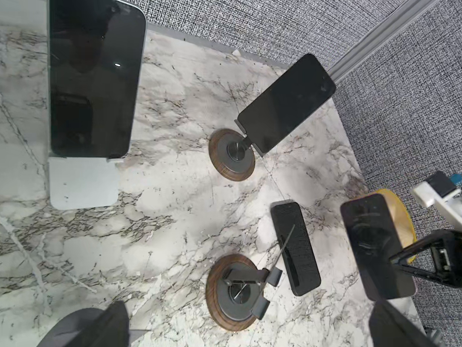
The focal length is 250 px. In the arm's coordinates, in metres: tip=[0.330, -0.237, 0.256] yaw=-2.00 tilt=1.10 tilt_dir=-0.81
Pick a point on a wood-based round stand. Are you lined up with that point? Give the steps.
Wood-based round stand: pixel (229, 302)
Spot straight below the gripper: (112, 317)
Offset right in the image ≈ 0.135 m
Offset up in the image ≈ 0.017 m
Image right, in the arm's axes = (cos(yaw), sin(yaw)) = (cos(-2.00), sin(-2.00)) = (-0.416, -0.909)
Image up, in the arm's axes = (-sin(yaw), cos(yaw)) = (0.909, -0.416)
Move = offset right * image right + offset up * image up = 0.135 * (-0.416, -0.909) + 0.017 * (0.909, -0.416) = (-0.041, -0.130) m
New position = tip + move = (0.330, -0.237) + (-0.041, -0.130) = (0.289, -0.367) m
Length of the move = sqrt((-0.041)^2 + (-0.130)^2) = 0.136 m
Lined up (within 0.02 m)? 0.136 >= 0.02, so no
